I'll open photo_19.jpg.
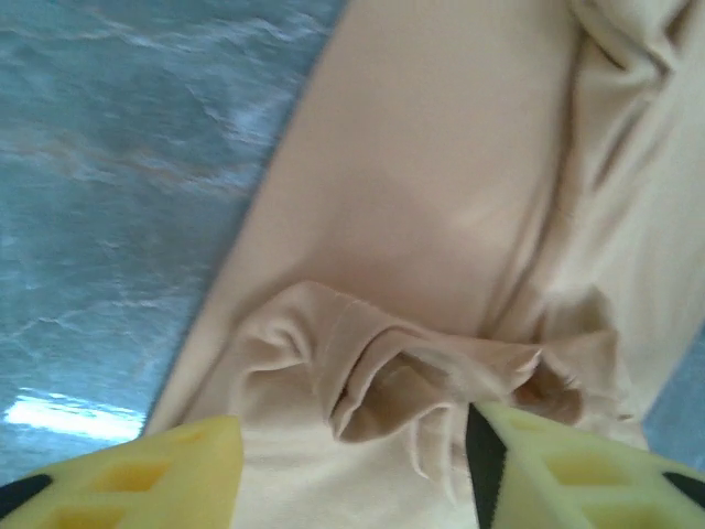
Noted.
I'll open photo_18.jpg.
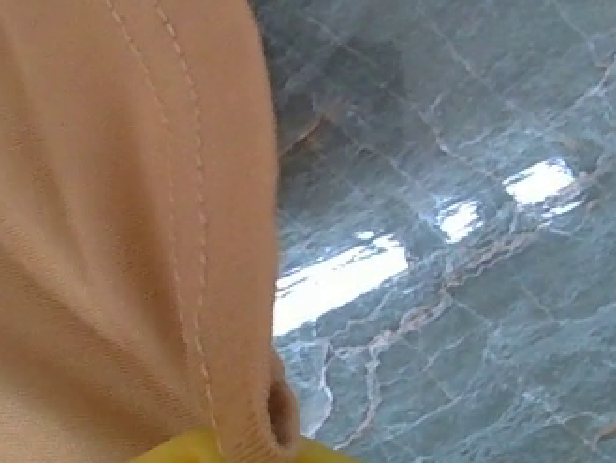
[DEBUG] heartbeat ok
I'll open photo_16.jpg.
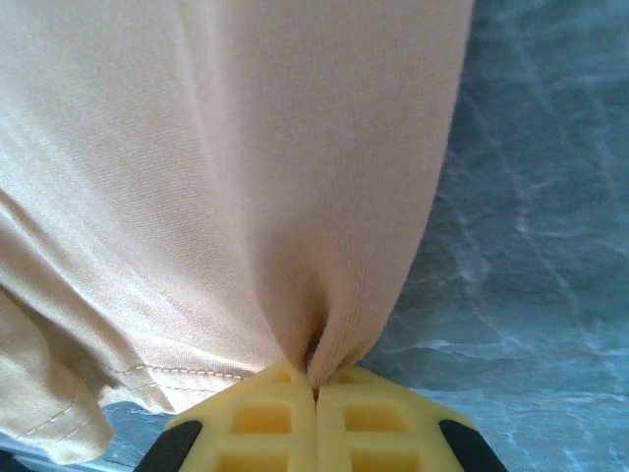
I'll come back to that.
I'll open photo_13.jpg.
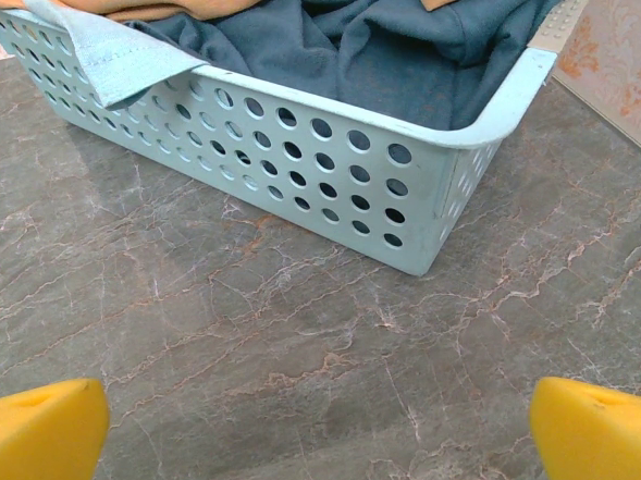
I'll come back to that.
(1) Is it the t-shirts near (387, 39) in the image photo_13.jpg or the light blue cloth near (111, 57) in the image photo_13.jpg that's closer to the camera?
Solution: The light blue cloth.
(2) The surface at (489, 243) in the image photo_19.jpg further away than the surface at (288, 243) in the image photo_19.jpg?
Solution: Yes.
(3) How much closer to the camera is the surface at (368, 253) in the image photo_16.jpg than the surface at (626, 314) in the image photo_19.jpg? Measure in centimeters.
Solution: 13.1 centimeters.
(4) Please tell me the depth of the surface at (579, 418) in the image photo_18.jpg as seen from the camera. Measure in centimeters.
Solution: 14.6 centimeters.
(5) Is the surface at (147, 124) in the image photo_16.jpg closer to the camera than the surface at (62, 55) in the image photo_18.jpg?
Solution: Yes.
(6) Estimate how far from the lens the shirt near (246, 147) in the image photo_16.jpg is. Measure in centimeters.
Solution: 5.9 centimeters.
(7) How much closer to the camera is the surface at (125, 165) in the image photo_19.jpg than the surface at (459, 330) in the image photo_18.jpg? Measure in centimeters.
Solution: 3.0 centimeters.
